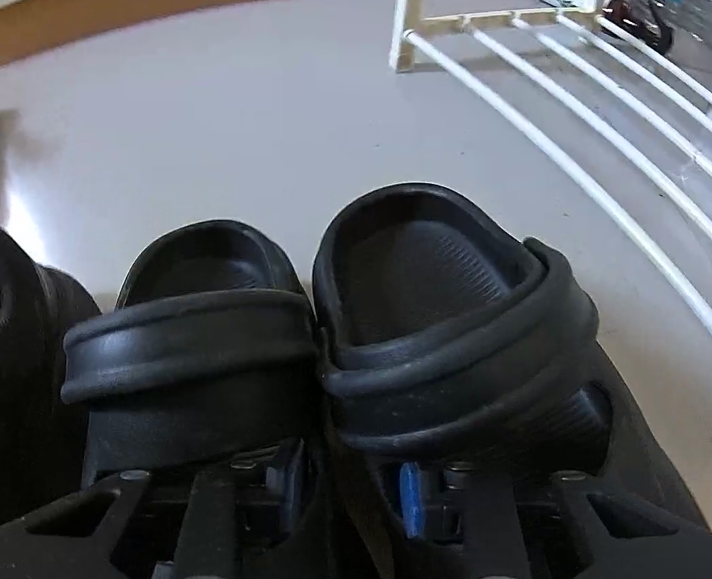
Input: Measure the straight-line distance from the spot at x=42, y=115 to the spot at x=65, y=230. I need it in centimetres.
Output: I'd say 21.6 cm.
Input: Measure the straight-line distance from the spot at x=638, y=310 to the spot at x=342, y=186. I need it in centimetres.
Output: I'd say 21.2 cm.
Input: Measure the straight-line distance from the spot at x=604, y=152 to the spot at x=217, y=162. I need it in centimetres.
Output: I'd say 31.0 cm.
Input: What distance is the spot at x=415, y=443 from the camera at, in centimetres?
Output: It's 11.0 cm away.
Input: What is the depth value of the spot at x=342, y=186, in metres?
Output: 0.345 m, roughly.
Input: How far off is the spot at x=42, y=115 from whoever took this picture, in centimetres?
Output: It's roughly 44.3 cm from the lens.
